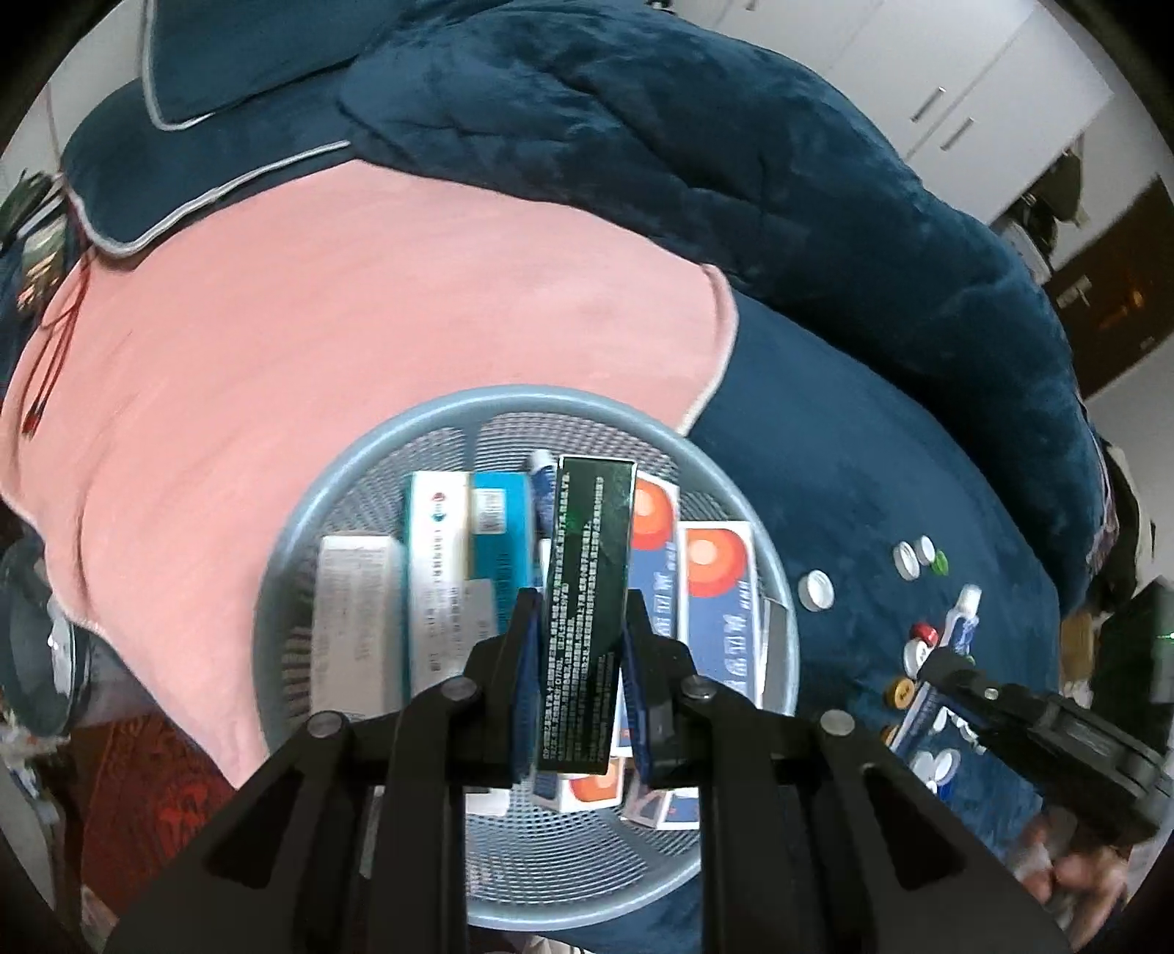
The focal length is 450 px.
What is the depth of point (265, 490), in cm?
21.7
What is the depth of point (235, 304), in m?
0.238
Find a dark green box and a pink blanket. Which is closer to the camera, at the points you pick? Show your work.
Dark green box: pixel (580, 654), depth ≈ 10.3 cm
Pink blanket: pixel (356, 293), depth ≈ 28.9 cm
Comparison: 10.3 < 28.9
Closer: dark green box
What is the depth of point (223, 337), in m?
0.228
